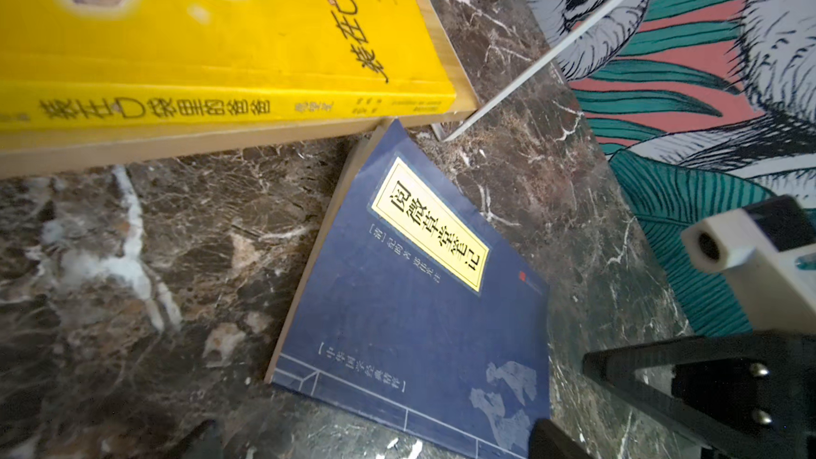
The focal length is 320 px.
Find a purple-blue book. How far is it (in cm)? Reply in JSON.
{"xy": [414, 338], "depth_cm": 16.0}
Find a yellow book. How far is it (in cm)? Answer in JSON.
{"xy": [48, 55], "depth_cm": 7.5}
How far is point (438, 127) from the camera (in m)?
0.253
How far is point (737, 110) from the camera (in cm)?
44.7
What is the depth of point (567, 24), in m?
0.563
